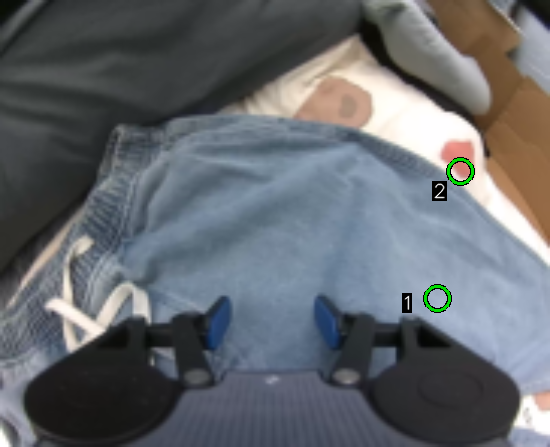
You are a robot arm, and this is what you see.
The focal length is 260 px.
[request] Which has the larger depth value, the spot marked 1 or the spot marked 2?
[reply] The spot marked 2
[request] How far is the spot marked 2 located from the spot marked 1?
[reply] Roughly 0.163 m
